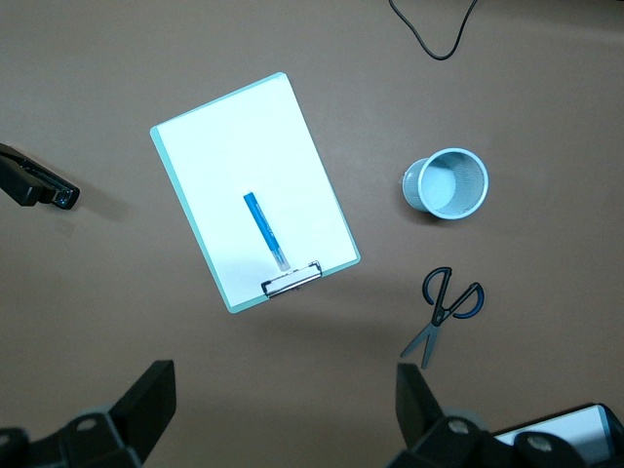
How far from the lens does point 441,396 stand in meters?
0.592

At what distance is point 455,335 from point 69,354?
2.001ft

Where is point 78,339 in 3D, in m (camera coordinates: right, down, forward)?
(-0.374, 0.165, 0.592)

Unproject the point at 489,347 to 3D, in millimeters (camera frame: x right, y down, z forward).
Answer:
(274, 175, 586)

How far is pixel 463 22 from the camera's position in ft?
1.801

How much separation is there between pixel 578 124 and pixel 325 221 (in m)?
0.406

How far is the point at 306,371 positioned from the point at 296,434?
0.345 feet

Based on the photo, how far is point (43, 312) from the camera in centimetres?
59.0

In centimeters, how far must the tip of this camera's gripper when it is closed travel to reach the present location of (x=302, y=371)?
45.5

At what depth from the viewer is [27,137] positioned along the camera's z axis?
0.569 m

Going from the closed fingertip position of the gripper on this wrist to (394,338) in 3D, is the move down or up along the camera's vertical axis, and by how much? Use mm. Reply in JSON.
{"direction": "down", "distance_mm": 101}

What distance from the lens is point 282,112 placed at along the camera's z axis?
1.842 feet

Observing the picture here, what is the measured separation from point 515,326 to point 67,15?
2.703ft

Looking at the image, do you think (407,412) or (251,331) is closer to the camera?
(407,412)

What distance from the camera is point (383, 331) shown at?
1.921ft

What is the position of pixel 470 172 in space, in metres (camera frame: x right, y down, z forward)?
(0.206, -0.084, 0.495)

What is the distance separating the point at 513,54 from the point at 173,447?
31.70 inches

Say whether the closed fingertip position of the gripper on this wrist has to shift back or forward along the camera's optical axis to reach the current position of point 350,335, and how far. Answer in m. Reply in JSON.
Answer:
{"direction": "forward", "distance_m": 0.423}

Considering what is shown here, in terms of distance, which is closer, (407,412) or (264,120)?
(407,412)

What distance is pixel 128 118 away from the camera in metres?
0.565

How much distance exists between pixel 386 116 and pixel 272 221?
232mm

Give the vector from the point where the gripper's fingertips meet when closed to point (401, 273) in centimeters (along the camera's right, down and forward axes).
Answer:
(14.4, -0.2, 41.5)

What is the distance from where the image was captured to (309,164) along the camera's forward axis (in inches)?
22.31

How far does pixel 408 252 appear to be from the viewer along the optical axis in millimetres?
576
